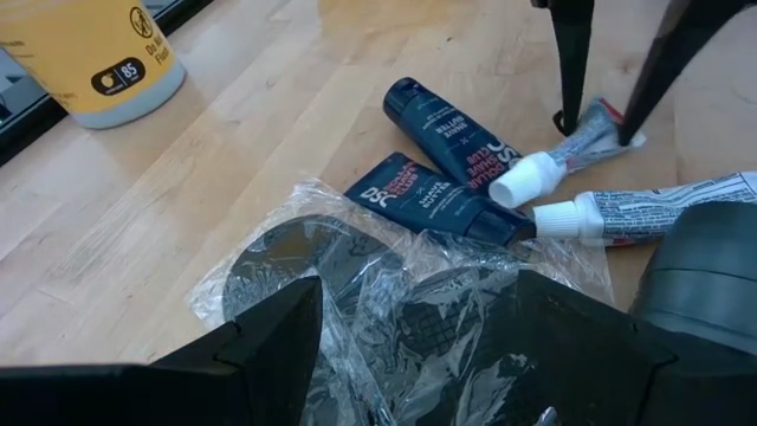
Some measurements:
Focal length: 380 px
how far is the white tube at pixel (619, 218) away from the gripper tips 102 millimeters
